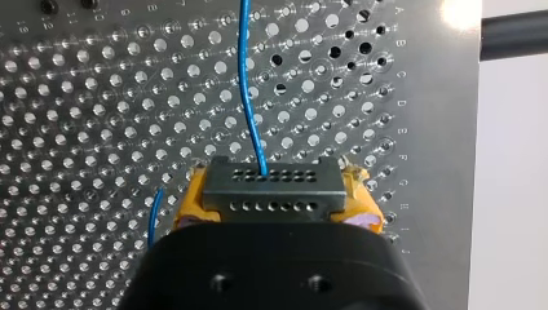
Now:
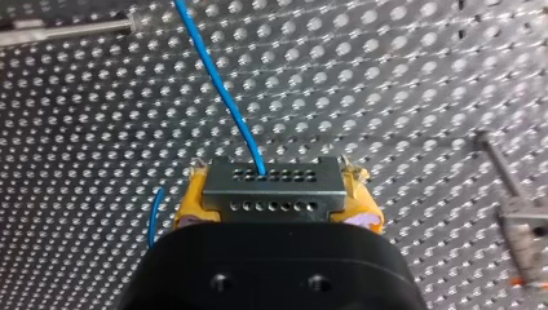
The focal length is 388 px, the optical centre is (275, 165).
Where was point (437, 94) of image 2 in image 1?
[243, 147]
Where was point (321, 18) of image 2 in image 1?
[121, 75]
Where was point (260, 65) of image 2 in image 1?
[68, 120]
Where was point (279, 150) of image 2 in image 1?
[102, 205]
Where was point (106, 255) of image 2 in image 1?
out of view
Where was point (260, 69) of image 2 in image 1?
[69, 124]
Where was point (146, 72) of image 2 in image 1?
out of view
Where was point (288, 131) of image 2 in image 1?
[108, 186]
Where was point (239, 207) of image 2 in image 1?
moved
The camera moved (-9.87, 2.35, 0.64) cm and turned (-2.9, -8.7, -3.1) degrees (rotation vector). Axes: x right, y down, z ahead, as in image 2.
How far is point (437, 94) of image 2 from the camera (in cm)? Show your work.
Same point in image 1: (243, 147)
Lens distortion: small
Corrected for the turn = (243, 147) rotated by (2.9, 8.7, 3.1) degrees = (304, 127)
Parallax in x = 304 - 437 = -133 px
Pixels from centre = 304 - 275 = 29 px
Depth = (focal length * move right - pixels from centre * move ahead) / parallax = (388 * (-9.87) - 29 * 0.64) / (-133) = (-3829.56 - 18.56) / (-133) = -3848.12 / (-133) = 28.9 cm
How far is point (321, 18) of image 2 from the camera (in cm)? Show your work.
Same point in image 1: (121, 75)
Lens distortion: small
Corrected for the turn = (121, 75) rotated by (2.9, 8.7, 3.1) degrees = (190, 52)
Parallax in x = 190 - 321 = -131 px
Pixels from centre = 190 - 275 = -85 px
Depth = (focal length * move right - pixels from centre * move ahead) / parallax = (388 * (-9.87) - (-85) * 0.64) / (-131) = (-3829.56 - (-54.4)) / (-131) = -3775.16 / (-131) = 28.8 cm
